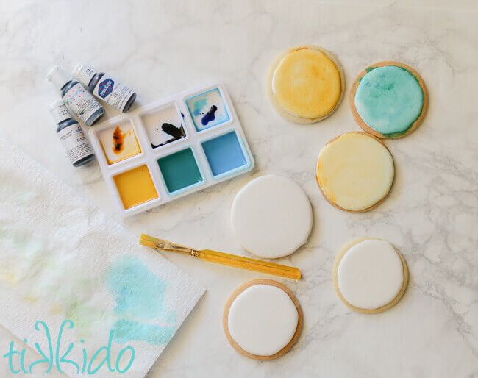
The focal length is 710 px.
Tell me the width of the yellow painted cookie at (355, 171) in the real world.

7.8 cm

To grasp the food coloring bottle at (70, 135), what opening width is needed?

2.3 cm

What does the food coloring bottle at (70, 135) measure lengthwise?

6.8 cm

